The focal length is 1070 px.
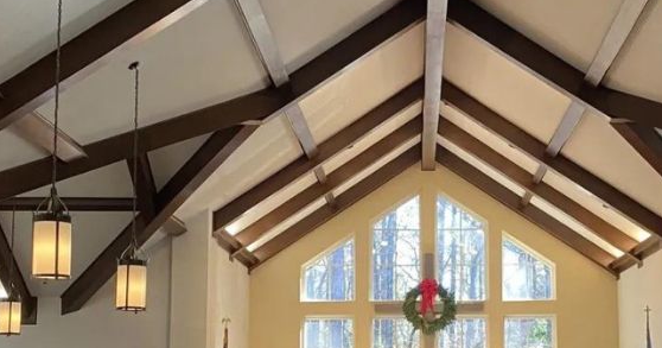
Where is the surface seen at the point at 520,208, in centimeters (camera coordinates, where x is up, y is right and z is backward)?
(-58, 322, -1794)

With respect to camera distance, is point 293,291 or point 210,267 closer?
point 210,267

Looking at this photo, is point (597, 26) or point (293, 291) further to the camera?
point (293, 291)

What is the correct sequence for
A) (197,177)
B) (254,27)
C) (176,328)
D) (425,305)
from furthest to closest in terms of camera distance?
(425,305), (176,328), (197,177), (254,27)

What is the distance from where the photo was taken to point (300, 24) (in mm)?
10162

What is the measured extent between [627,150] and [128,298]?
6367 millimetres

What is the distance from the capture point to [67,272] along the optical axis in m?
6.59

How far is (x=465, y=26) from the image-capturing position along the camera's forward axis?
11.0 meters

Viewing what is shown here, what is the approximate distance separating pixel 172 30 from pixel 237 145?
10.6ft

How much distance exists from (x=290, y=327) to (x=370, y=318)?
1398 millimetres

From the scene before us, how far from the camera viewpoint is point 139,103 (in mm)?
10046

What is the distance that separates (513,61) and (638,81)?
4.54ft

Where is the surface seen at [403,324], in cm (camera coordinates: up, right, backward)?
(-262, 127, -1839)

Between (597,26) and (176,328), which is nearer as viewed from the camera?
(597,26)

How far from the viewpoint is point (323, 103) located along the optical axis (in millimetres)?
12752

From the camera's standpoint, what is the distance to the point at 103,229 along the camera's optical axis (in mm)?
13599

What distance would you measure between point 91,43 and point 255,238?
919 centimetres

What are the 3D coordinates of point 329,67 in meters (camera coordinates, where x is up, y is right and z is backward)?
(1.10, -0.01, -11.14)

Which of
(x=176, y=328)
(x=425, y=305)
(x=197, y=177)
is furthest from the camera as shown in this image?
(x=425, y=305)

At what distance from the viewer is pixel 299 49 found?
1074cm

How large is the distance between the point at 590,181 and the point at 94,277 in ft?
21.9

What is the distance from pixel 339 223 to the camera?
1860cm

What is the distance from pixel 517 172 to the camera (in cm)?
1600
